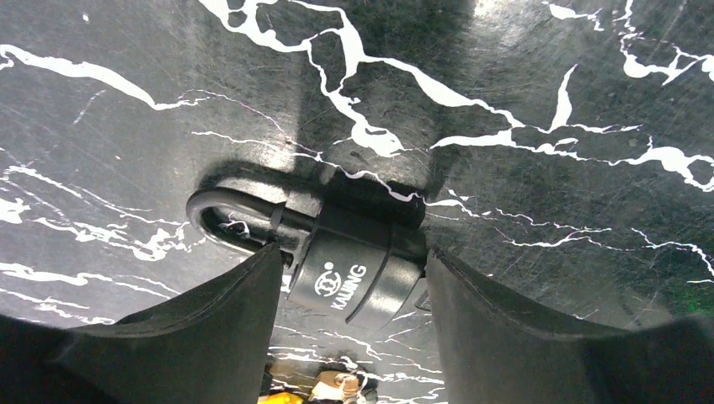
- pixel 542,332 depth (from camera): 0.06 meters
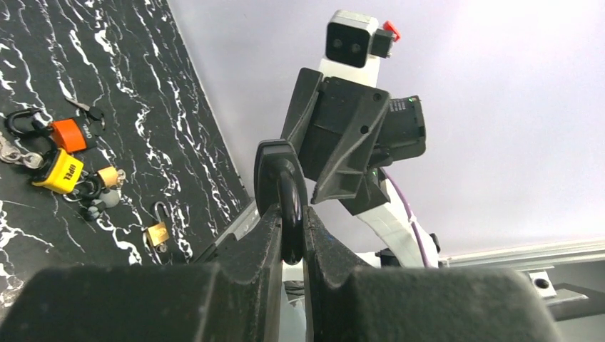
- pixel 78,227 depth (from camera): 0.40 meters
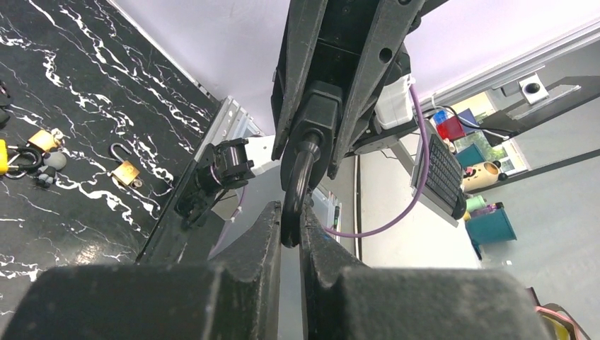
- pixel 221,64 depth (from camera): 0.78 meters
